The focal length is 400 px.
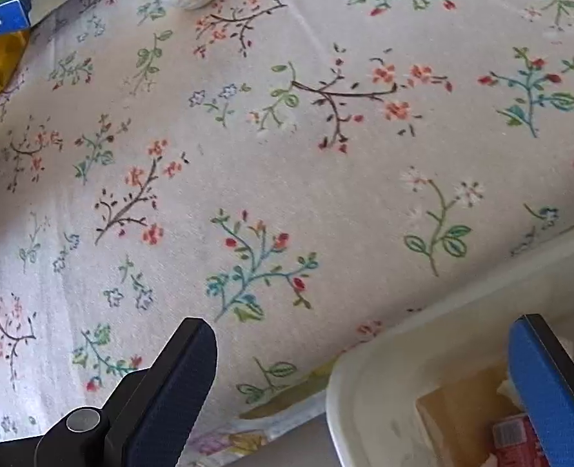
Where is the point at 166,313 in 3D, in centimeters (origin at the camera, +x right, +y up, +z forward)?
(-5.1, -3.4, 18.8)

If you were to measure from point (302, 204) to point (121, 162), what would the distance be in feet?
0.352

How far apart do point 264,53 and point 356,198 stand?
0.308 ft

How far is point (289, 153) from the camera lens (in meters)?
0.188

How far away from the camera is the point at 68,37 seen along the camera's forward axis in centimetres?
30.0

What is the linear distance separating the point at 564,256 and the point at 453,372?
0.621ft

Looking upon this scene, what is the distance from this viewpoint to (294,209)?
7.06 inches

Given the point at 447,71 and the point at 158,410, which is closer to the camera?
the point at 158,410

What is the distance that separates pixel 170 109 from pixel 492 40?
0.157 metres

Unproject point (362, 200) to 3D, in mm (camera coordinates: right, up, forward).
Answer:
(28, 12, 169)

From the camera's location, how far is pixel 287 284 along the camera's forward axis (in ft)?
0.560

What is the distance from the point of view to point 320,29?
0.672 ft

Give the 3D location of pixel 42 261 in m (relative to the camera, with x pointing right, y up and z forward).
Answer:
(-0.136, -0.018, 0.232)

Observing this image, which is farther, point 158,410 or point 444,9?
point 444,9

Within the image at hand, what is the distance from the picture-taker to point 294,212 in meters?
0.179

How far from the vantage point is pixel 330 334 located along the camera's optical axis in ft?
0.527

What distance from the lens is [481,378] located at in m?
0.369

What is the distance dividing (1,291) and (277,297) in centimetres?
18.6

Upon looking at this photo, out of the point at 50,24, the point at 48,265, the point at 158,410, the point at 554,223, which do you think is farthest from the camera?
the point at 50,24

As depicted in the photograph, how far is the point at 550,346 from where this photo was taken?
3.53 inches

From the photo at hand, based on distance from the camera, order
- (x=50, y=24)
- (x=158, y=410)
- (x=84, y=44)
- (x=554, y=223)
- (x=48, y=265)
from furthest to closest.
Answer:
(x=50, y=24) > (x=84, y=44) > (x=48, y=265) > (x=554, y=223) > (x=158, y=410)

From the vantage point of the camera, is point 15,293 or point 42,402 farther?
point 15,293

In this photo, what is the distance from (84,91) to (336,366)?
0.719ft
